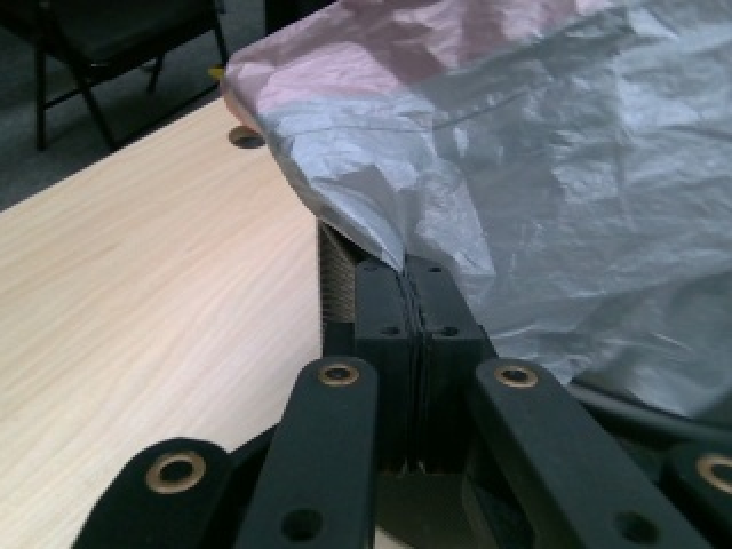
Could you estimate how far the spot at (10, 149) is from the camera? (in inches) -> Around 56.9 inches.
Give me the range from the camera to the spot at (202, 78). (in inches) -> About 69.3 inches from the camera.
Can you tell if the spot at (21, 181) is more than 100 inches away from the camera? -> No
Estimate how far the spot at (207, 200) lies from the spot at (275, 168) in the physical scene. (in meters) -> Straight line: 0.088 meters.
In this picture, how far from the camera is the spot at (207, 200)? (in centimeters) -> It's 50.7 centimeters away.
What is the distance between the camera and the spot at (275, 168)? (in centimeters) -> I'd say 55.2 centimeters.
